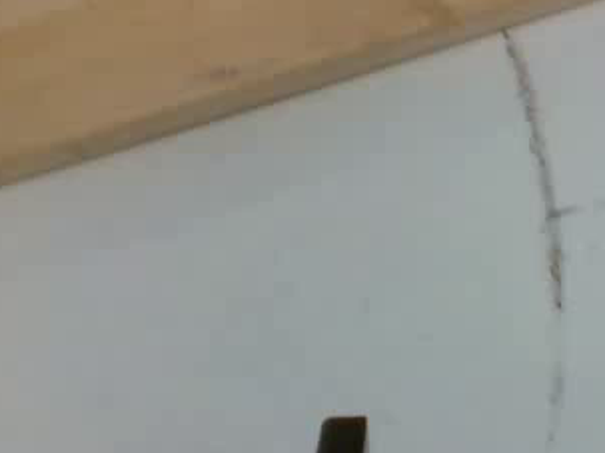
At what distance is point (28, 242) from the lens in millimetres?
390

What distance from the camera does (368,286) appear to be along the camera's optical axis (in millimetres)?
359

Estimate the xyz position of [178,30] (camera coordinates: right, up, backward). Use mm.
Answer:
(-39, 63, -402)

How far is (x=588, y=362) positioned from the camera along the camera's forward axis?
338 millimetres

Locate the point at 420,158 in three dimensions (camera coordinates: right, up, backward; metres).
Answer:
(0.036, 0.021, -0.368)

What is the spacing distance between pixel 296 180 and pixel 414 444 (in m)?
0.090

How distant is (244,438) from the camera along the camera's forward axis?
0.354 metres

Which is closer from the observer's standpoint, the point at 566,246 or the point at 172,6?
the point at 566,246

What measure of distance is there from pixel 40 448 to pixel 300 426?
0.079 metres

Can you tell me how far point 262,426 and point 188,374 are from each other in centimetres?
2.8

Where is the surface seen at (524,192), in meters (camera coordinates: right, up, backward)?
(0.066, 0.010, -0.357)

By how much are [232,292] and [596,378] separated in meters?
0.112

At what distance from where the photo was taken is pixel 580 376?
337 mm

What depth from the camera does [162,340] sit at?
0.369 meters

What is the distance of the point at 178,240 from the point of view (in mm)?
378

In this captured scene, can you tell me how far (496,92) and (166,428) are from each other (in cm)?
14.2

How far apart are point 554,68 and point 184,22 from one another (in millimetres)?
120

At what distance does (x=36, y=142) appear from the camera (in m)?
0.398

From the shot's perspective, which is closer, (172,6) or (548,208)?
(548,208)

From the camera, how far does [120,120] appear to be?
393 mm
